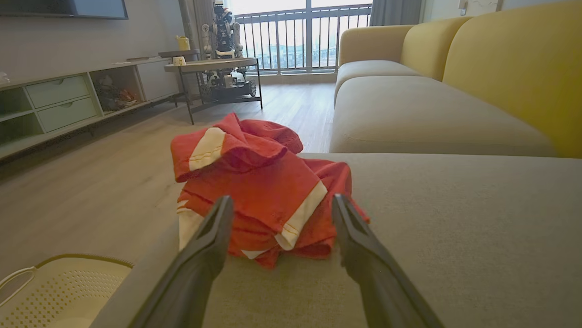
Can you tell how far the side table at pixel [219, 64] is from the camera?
2.1 m.

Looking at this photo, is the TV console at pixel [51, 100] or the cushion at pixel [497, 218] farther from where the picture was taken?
The TV console.

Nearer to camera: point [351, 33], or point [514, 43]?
Point [514, 43].

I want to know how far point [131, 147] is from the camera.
1.7 m.

